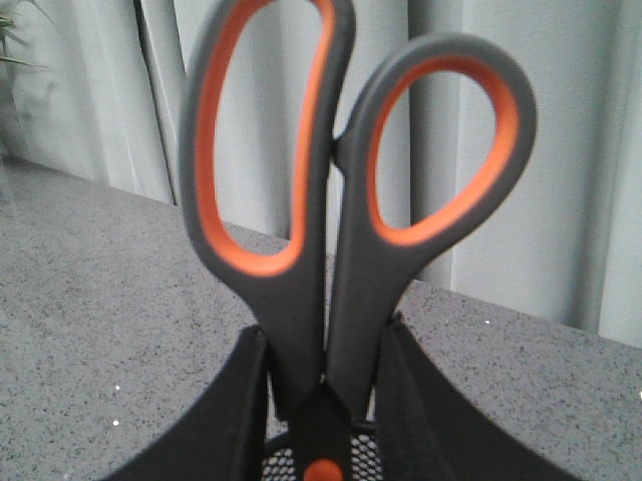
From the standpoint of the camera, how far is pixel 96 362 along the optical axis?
35.9cm

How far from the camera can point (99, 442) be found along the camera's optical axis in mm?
293

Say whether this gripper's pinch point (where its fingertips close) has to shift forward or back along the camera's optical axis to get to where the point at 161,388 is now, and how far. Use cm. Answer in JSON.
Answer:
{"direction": "forward", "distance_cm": 21.7}

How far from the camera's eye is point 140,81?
0.593 m

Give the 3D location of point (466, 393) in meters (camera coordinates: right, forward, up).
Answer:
(0.094, 0.325, -0.108)

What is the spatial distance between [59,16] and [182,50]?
230 millimetres

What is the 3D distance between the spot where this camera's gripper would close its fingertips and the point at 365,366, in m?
0.012

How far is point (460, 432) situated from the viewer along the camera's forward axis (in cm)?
7.1

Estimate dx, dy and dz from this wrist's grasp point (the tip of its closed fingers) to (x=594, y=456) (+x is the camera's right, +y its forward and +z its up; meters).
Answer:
(0.151, 0.161, -0.095)

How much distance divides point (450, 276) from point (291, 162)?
0.216 m

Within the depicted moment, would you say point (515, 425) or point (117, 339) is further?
point (117, 339)

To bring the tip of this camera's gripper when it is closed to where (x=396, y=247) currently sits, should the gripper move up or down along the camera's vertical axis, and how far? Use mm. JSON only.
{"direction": "up", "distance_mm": 28}

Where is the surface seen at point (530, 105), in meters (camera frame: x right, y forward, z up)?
(0.048, 0.115, 0.029)

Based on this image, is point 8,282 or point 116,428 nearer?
point 116,428

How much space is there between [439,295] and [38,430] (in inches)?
12.36

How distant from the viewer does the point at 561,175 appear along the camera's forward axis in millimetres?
369

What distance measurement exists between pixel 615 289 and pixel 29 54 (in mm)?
769

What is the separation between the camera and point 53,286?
460 mm

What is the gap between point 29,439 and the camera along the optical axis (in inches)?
11.60

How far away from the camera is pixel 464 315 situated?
408 millimetres

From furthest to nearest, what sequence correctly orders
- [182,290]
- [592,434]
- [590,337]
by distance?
1. [182,290]
2. [590,337]
3. [592,434]

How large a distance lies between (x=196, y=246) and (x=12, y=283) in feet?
1.484

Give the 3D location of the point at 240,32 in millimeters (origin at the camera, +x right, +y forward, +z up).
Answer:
(-18, 103, 41)

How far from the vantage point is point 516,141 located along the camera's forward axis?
11.6 cm

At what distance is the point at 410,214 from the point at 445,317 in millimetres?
103

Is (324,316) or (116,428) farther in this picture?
(116,428)

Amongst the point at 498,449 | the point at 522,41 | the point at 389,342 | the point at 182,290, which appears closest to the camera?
the point at 498,449
